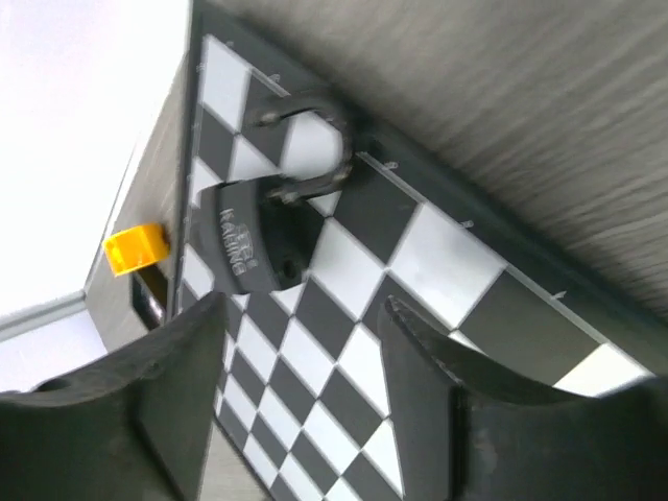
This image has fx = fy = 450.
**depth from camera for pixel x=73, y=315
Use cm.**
74.5cm

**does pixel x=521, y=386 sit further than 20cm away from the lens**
No

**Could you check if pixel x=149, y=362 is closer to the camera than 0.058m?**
No

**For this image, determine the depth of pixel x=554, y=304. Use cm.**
14.4cm

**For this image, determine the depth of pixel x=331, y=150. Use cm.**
19.1cm

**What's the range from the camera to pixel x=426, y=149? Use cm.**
18.2cm

